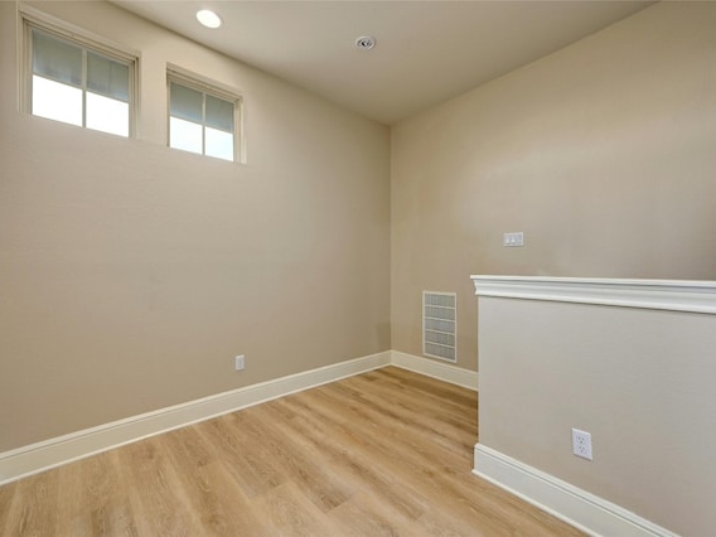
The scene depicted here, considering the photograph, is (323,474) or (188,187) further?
(188,187)

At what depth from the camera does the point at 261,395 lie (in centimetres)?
263

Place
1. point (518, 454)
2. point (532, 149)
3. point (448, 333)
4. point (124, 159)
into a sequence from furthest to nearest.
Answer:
point (448, 333) > point (532, 149) > point (124, 159) > point (518, 454)

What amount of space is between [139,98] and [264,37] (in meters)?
1.00

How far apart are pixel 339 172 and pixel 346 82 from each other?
82 centimetres

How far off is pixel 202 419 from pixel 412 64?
11.0 feet

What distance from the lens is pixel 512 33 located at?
2.31 metres

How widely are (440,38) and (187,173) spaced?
7.08ft

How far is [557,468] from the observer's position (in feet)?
4.84

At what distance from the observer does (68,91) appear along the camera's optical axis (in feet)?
6.23

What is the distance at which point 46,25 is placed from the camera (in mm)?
1785

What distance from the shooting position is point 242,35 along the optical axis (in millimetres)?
2251

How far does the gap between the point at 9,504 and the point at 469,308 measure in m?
3.32

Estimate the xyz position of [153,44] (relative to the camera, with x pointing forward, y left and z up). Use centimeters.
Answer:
(211, 144, 157)

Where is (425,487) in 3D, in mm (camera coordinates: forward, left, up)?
(1629, -351, -1150)

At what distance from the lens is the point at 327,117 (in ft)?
10.4

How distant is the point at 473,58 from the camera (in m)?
2.58

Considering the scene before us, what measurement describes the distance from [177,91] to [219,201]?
0.89 meters

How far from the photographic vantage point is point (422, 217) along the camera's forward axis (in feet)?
11.4

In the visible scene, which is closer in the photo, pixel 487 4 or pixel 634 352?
pixel 634 352

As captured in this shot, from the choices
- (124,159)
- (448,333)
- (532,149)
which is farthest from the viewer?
(448,333)

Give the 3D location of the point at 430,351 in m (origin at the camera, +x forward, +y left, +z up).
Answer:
(3.37, -0.78, -0.90)

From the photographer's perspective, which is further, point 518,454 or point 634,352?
point 518,454
